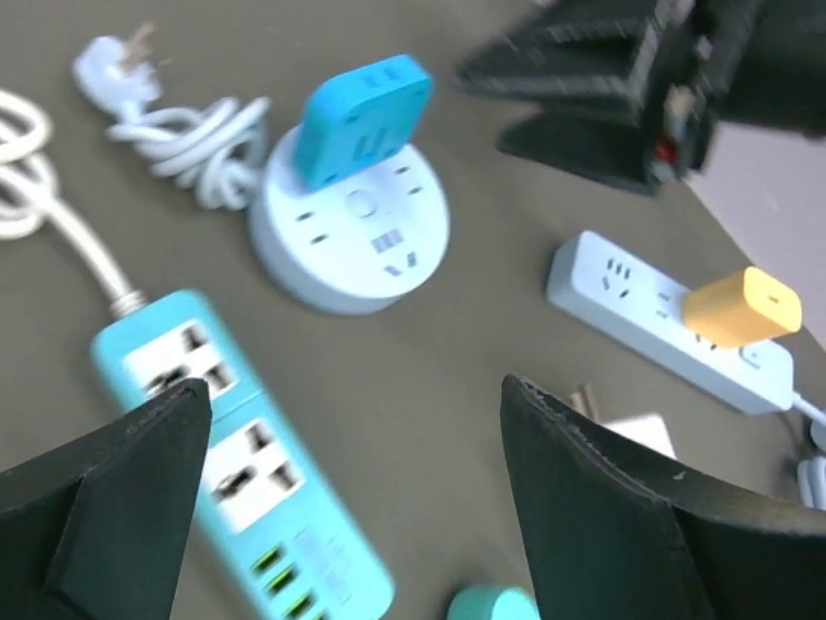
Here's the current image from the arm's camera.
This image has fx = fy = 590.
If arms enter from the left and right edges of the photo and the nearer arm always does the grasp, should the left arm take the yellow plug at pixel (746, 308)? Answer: No.
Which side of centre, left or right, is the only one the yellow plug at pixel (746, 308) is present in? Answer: Right.
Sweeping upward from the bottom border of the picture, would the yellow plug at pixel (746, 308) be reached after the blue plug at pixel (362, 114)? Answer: No.
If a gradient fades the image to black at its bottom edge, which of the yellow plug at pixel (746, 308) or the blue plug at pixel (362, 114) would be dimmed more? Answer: The yellow plug.
